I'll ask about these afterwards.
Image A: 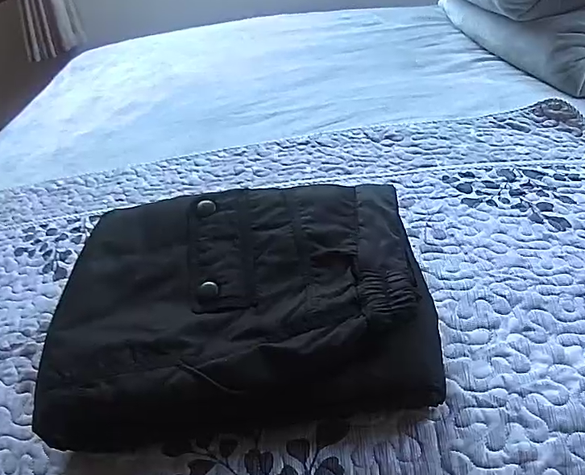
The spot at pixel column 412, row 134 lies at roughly 0.79 m from the camera.
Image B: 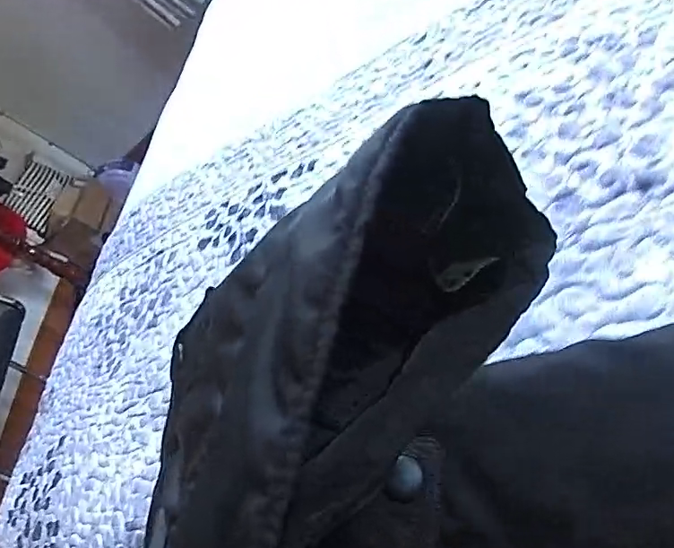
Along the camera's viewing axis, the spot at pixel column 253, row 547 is 0.08 m out.
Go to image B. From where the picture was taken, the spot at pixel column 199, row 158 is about 0.94 m away.
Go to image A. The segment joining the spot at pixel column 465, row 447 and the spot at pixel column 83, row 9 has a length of 2.46 m.
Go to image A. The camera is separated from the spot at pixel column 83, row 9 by 2.07 m.
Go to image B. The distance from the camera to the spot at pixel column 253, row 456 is 0.09 m.
